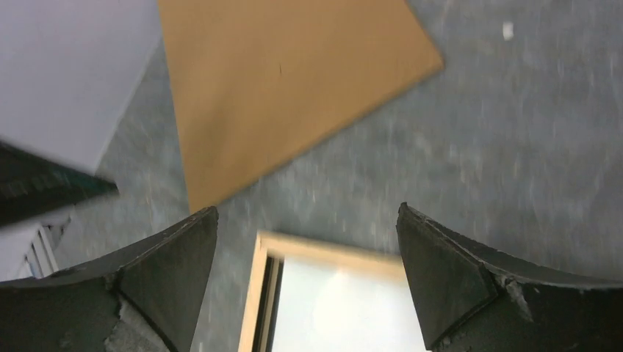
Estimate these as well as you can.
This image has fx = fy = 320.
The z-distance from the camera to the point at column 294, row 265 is 0.286 meters.
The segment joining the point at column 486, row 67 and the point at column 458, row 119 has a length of 0.043 meters.
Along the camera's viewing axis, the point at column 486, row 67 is 0.233 meters out.
